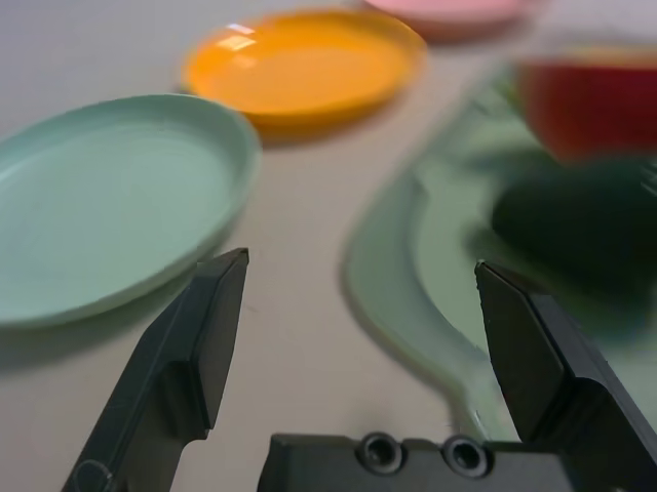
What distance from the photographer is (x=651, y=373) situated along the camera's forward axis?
168 millimetres

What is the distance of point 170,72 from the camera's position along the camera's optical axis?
0.381 metres

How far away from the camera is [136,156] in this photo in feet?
0.939

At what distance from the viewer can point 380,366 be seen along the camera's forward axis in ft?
0.605

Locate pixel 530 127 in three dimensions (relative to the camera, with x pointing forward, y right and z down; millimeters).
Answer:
(227, 114, -68)

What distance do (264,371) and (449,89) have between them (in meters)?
0.271

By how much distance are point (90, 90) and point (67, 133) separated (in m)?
0.097

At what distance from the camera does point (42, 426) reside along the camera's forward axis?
178 millimetres

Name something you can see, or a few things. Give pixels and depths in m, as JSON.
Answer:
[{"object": "dark blurred avocado", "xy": [575, 231], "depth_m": 0.160}, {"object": "mint plate", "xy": [104, 200], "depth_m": 0.262}]

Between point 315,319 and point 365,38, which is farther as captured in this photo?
point 365,38

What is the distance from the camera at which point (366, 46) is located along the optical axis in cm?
37.7

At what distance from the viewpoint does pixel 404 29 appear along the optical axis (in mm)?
366

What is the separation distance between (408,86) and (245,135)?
0.509 feet

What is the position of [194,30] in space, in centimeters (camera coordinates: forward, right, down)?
(43.8, -14.5, -23.8)

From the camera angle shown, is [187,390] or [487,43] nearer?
[187,390]

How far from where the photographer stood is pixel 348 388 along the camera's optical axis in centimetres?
17.8

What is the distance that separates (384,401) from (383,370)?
0.014 metres

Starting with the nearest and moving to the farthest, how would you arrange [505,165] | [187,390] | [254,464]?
[187,390], [254,464], [505,165]
